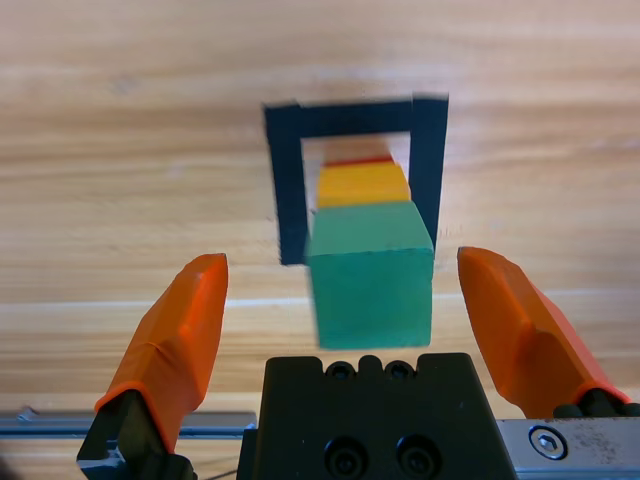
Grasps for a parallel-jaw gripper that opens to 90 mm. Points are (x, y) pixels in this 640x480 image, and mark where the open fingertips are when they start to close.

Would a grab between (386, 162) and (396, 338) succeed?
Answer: Yes

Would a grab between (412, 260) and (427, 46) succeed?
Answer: No

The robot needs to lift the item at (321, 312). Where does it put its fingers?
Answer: [[288, 263], [446, 258]]

